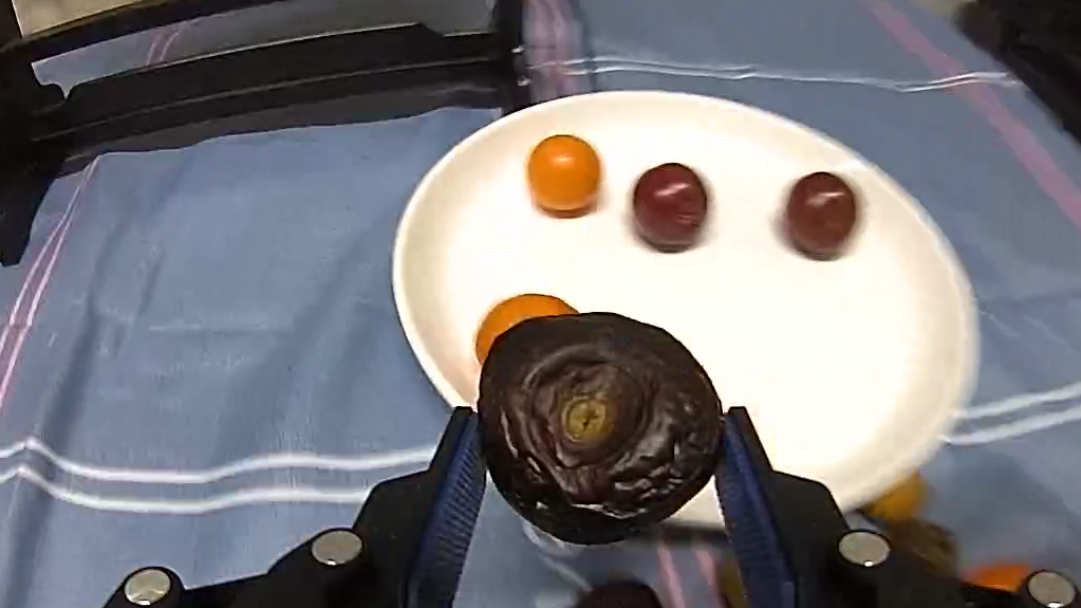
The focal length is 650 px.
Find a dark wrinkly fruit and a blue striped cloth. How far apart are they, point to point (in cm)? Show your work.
Dark wrinkly fruit: at (603, 421), depth ≈ 10.7 cm
Blue striped cloth: at (192, 379), depth ≈ 23.7 cm
Offset across the image ≈ 17.6 cm
Depth offset = 23.7 - 10.7 = 13.0 cm
Distance = sqrt(offset across the image^2 + depth offset^2) = sqrt(17.6^2 + 13.0^2) = 21.9 cm
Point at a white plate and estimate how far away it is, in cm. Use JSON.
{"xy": [850, 360], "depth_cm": 27.1}
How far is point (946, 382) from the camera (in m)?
0.233
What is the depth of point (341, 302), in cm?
27.4
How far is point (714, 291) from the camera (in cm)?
29.6
